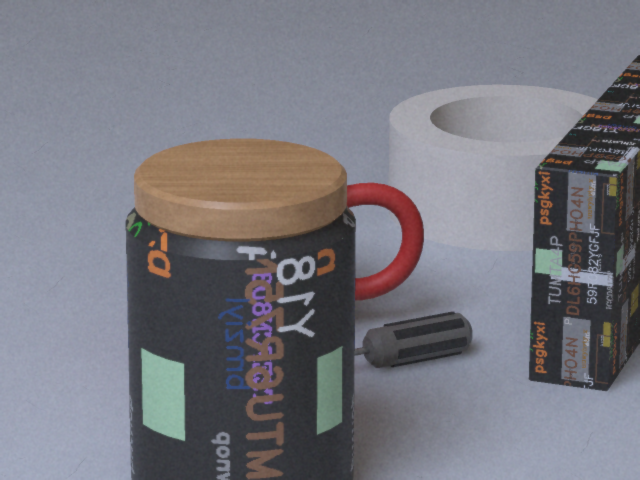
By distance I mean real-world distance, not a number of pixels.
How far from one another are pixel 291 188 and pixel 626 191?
19.9 cm

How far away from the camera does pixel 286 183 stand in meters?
1.024

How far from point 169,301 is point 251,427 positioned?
2.19 inches

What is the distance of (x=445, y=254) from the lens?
133.1 cm

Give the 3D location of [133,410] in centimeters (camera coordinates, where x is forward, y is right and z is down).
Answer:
(105.7, -7.0, 6.4)

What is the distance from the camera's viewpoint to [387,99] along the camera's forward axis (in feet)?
5.142

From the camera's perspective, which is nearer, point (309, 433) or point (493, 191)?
point (309, 433)

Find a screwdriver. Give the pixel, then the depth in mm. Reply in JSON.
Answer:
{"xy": [416, 340], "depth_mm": 1195}

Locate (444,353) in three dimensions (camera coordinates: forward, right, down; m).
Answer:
(1.205, 0.054, 0.049)

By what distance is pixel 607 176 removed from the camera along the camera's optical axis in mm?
1144

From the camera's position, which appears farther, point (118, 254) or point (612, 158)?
point (118, 254)

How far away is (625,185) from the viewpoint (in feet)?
3.804

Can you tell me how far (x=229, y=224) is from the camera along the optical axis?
1.005 metres

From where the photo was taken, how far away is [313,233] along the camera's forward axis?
1019 mm

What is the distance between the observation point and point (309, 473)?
3.425 ft

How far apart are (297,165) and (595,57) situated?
24.92 inches

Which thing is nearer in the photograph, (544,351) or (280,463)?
(280,463)

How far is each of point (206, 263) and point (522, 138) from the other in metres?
0.436
